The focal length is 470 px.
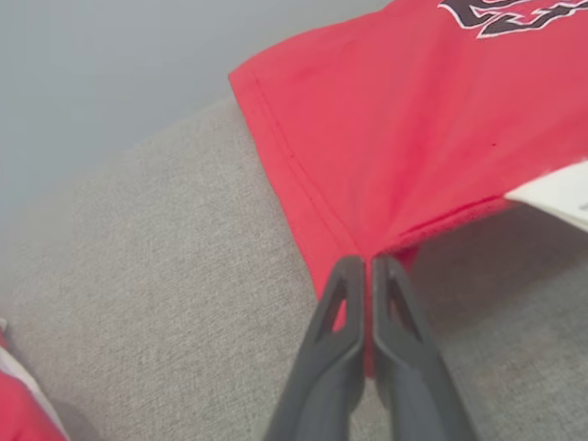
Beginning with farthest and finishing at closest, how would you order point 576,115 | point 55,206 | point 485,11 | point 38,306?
point 55,206 > point 38,306 > point 485,11 > point 576,115

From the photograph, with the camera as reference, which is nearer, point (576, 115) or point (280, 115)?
point (576, 115)

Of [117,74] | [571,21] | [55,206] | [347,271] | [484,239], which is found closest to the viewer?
[347,271]

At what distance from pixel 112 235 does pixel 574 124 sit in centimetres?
24.2

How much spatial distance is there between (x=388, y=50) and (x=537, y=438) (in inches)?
7.53

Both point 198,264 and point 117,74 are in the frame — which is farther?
point 117,74

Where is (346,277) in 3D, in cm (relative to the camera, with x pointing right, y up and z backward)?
(1.0, -1.1, -9.3)

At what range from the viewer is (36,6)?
56.4cm

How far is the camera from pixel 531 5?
0.216 m

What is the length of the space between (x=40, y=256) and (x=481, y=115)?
10.62 inches

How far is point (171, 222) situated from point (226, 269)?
0.063m

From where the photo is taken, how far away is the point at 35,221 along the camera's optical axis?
0.357m

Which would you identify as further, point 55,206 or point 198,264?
point 55,206

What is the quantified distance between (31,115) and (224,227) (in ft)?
1.715

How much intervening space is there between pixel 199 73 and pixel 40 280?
420 mm

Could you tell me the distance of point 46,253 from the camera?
30.8 cm

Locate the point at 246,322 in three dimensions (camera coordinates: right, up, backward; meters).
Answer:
(-0.017, -0.039, -0.187)

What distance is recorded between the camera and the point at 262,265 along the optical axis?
20.5cm

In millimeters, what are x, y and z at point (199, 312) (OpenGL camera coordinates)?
(-38, -38, -204)

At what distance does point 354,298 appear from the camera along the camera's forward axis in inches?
3.42

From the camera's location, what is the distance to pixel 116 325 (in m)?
0.224

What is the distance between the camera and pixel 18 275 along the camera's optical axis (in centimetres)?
30.7

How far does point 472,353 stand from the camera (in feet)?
0.454
